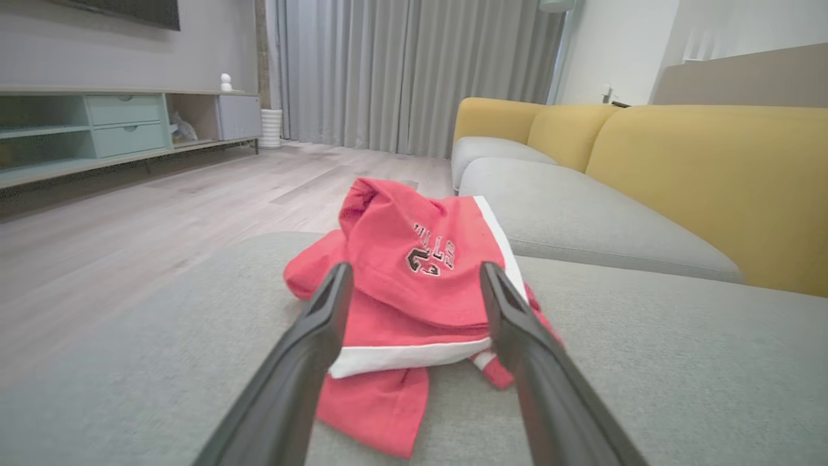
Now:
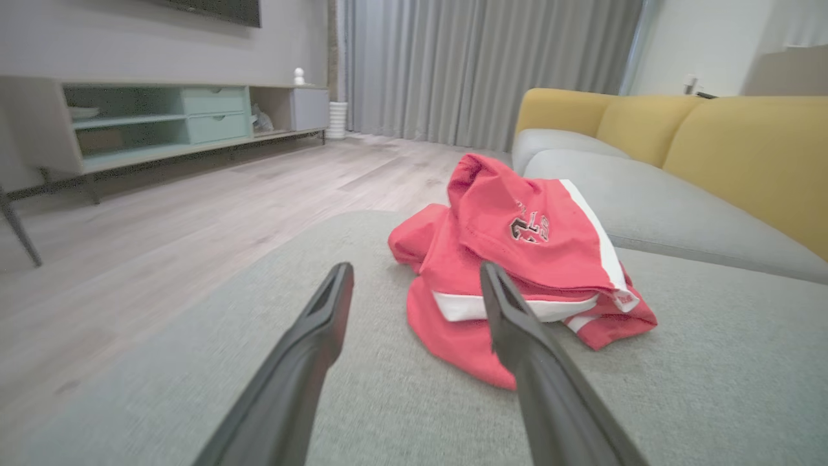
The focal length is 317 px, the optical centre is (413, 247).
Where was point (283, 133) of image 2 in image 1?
[209, 143]
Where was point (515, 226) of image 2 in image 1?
[413, 257]
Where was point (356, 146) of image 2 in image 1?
[293, 155]
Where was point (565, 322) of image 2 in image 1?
[472, 359]
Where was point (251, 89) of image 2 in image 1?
[168, 96]
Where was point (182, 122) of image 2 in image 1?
[86, 133]
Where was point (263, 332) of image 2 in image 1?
[110, 409]
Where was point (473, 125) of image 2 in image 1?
[414, 133]
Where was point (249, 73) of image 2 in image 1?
[167, 79]
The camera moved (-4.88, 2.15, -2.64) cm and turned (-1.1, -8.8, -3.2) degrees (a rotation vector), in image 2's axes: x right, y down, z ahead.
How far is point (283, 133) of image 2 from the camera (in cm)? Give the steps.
In image 1: (209, 143)
Lens distortion: small
With the camera's turn undone = (209, 143) rotated by (1.1, 8.8, 3.2) degrees = (277, 136)
Shift in x = 277 − 283 = -6 px, too small to triangulate
Depth ≈ 232.6 cm
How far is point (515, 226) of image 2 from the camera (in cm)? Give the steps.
In image 1: (413, 257)
Lens distortion: small
With the camera's turn undone = (413, 257) rotated by (1.1, 8.8, 3.2) degrees = (462, 252)
Shift in x = 462 − 515 = -53 px
Pixels from centre = 462 − 413 = 49 px
Depth = (focal length × move right − pixels from centre × move ahead) ÷ shift = (317 × (-4.88) − 49 × (-2.64)) ÷ (-53) = (-1546.96 − (-129.36)) ÷ (-53) = -1417.6 ÷ (-53) = 26.7 cm
